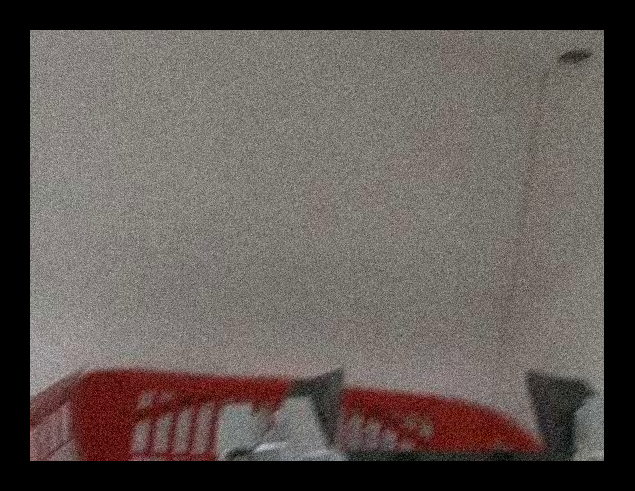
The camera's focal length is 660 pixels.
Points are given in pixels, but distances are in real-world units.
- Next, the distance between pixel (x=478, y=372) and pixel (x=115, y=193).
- The distance is about 24.7 centimeters.
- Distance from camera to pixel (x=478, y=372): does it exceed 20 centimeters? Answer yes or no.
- yes
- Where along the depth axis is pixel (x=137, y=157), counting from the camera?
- 39.6 centimeters from the camera.
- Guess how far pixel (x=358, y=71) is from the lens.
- The depth is 40.1 centimeters.
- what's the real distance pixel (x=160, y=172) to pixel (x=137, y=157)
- They're about 1.5 centimeters apart.
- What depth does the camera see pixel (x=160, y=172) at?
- About 39.8 centimeters.
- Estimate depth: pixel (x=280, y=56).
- 39.7 centimeters, roughly.
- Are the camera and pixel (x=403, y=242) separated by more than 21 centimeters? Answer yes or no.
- yes
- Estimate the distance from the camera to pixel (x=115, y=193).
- Estimated at 39.7 centimeters.
